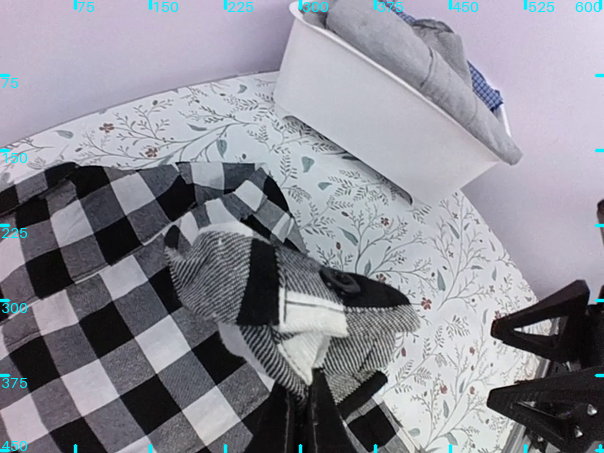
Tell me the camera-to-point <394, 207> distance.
approx. 459 mm
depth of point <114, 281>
approx. 265 mm
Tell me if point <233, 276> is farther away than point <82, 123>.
no
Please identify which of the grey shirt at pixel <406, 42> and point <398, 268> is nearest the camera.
the grey shirt at pixel <406, 42>
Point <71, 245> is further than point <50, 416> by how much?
approx. 78 mm
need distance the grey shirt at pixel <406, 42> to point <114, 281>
approx. 381 mm
